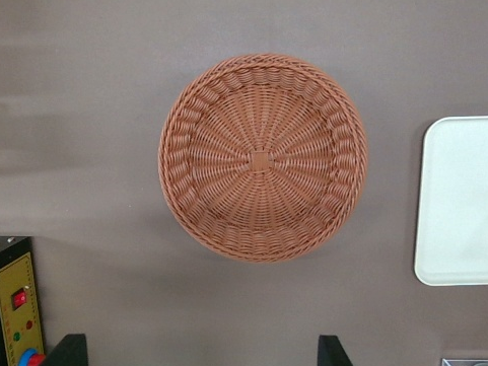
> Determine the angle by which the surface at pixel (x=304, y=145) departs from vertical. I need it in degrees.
89°
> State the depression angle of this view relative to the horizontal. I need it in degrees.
81°
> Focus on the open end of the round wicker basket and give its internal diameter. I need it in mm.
275 millimeters
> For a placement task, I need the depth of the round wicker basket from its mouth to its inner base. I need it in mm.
47 millimeters
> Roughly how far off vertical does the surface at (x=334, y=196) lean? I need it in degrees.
38°
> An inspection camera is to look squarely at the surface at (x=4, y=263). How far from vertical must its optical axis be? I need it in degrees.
87°
